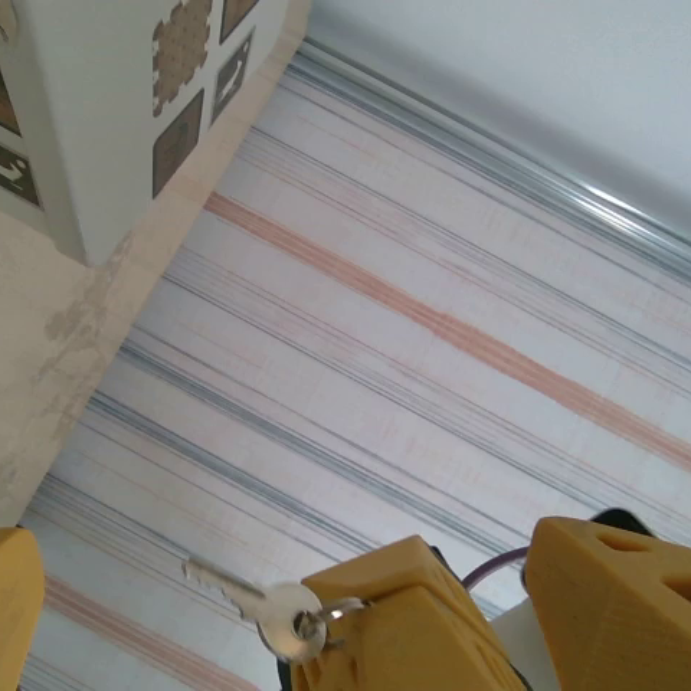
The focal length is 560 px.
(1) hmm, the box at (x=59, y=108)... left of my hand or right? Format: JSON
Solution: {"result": "left"}
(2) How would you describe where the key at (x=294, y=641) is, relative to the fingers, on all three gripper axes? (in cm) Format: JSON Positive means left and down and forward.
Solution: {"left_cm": -0.4, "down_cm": 4.7, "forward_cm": 1.7}
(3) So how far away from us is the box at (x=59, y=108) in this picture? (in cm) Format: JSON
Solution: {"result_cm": 15.1}
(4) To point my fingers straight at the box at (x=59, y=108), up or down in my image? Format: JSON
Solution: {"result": "up"}
